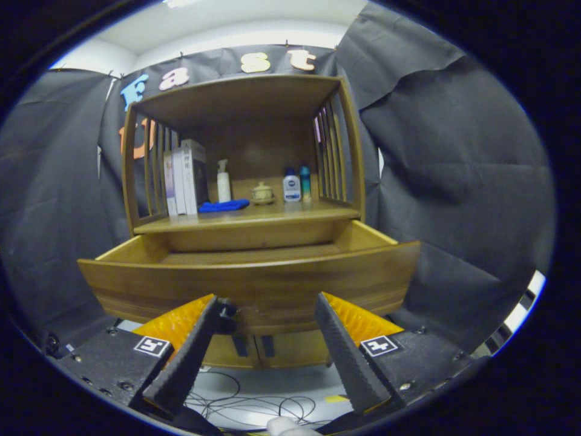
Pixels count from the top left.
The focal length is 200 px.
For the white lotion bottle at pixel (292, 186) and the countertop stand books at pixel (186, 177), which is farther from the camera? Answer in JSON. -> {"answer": "white lotion bottle"}
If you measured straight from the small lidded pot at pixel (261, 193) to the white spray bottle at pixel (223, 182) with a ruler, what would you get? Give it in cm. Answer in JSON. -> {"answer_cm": 14.6}
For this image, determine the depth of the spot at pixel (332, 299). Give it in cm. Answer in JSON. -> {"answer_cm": 13.2}
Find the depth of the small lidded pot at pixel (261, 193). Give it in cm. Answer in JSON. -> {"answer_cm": 63.5}
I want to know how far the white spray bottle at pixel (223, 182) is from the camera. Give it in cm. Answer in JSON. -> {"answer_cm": 64.7}
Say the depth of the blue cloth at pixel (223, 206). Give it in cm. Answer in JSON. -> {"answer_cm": 56.8}
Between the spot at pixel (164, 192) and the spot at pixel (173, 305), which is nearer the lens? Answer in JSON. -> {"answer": "spot at pixel (173, 305)"}
